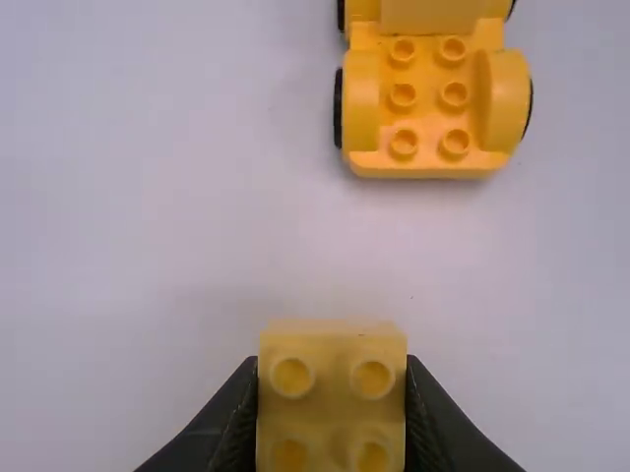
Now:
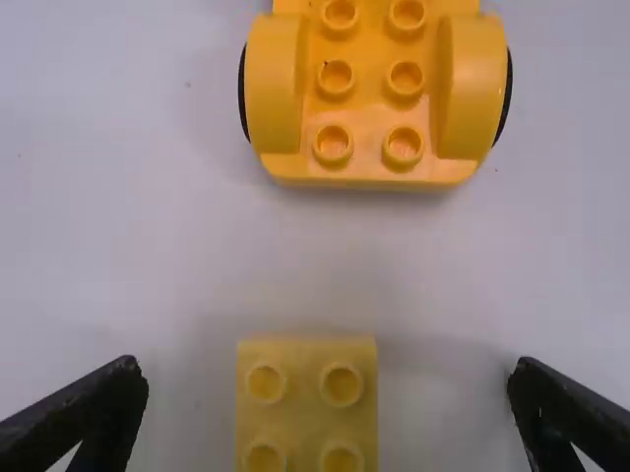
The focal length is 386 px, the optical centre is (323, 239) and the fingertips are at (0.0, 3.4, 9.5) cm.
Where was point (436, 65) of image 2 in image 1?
[476, 85]
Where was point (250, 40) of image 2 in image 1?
[345, 69]
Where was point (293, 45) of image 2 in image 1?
[377, 72]
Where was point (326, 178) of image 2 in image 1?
[398, 168]
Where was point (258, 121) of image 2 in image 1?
[350, 127]
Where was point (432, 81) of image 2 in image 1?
[474, 96]
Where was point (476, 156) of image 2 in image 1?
[509, 149]
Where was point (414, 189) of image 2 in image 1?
[463, 175]
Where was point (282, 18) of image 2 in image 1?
[364, 53]
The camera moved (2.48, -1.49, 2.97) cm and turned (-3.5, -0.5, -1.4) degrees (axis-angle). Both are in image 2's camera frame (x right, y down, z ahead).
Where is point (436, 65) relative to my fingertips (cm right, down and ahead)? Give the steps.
In image 1: (476, 85)
Lens distortion: small
Without the rotation = (476, 85) rotated by (3.5, 0.5, 1.4) degrees = (488, 60)
Shift in x = 488 - 436 = 52 px
Pixels from centre = 488 - 323 = 165 px
Depth = (focal length · move right - pixels from centre · move ahead) / shift = (386 · 2.48 - 165 · 2.97) / 52 = (957.28 - 490.05) / 52 = 467.23 / 52 = 9.0 cm
Right of the camera = (x - centre x) · depth / focal length = (436 - 323) · 9.0 / 386 = 2.6 cm
Down from the camera = (y - centre y) · depth / focal length = (65 - 239) · 9.0 / 386 = -4.1 cm
From the fingertips = (right, down, depth) - fingertips = (2.6, -4.1, 9.0) - (0.0, 3.4, 9.5) = (2.6, -7.5, -0.5) cm
Is that point where the fingertips would close? no
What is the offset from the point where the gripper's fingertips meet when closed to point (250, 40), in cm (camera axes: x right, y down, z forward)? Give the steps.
In image 1: (345, 69)
Lens distortion: small
Without the rotation = (345, 69) rotated by (3.5, 0.5, 1.4) degrees = (354, 41)
Shift in x = 354 - 250 = 104 px
Pixels from centre = 354 - 323 = 31 px
Depth = (focal length · move right - pixels from centre · move ahead) / shift = (386 · 2.48 - 31 · 2.97) / 104 = (957.28 - 92.07) / 104 = 865.21 / 104 = 8.3 cm
Right of the camera = (x - centre x) · depth / focal length = (250 - 323) · 8.3 / 386 = -1.6 cm
Down from the camera = (y - centre y) · depth / focal length = (40 - 239) · 8.3 / 386 = -4.3 cm
From the fingertips = (right, down, depth) - fingertips = (-1.6, -4.3, 8.3) - (0.0, 3.4, 9.5) = (-1.6, -7.7, -1.2) cm
Is that point where the fingertips would close? no
